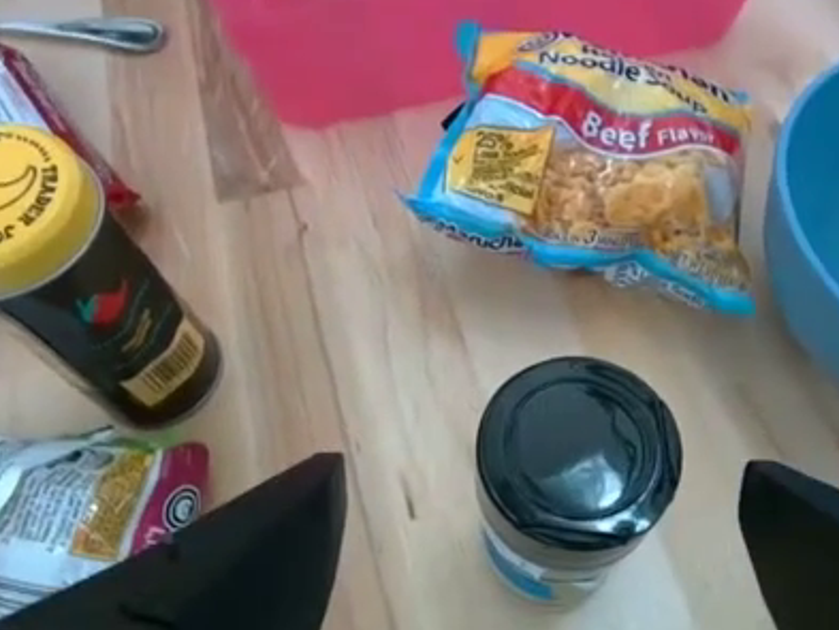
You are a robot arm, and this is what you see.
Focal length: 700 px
left/right distance from the fingertips to the round black lid at pixel <579, 441>
Answer in centimetres. Round it.
Answer: Right by 1 cm.
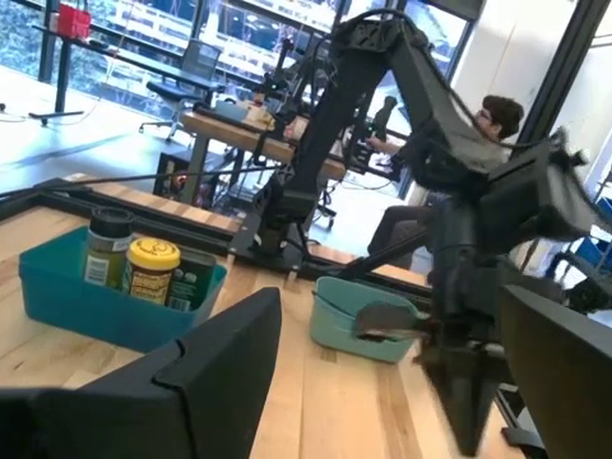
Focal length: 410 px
left/right distance from the fingertips to the teal bin at pixel <68, 304>
Answer in centimetres. Round it.
Answer: Left by 31 cm.
